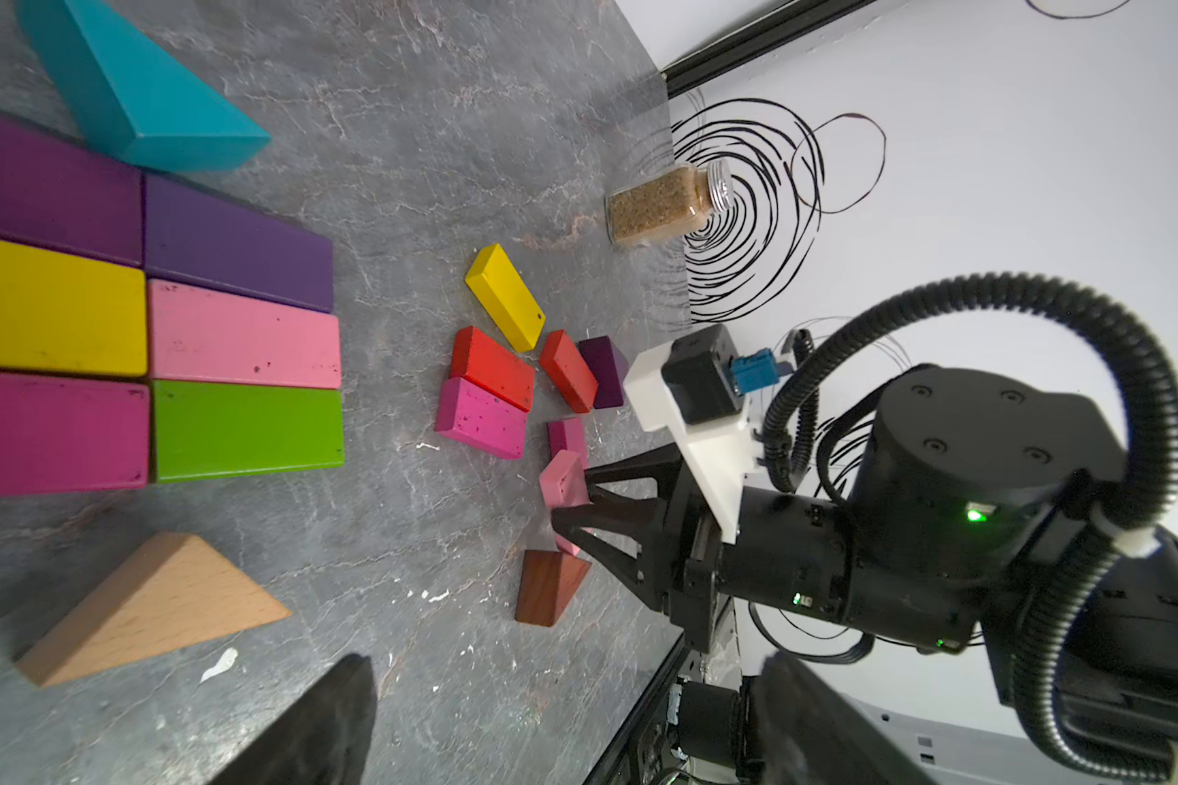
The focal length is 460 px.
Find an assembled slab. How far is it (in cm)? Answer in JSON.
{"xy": [126, 318], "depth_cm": 13.3}
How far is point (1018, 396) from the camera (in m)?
0.164
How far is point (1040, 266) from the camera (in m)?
0.538
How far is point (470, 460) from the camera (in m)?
0.268
